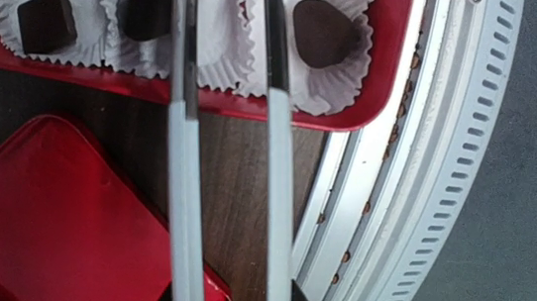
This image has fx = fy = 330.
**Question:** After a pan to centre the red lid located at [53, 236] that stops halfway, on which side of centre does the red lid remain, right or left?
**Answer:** left

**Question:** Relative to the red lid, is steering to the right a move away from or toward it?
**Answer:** away from

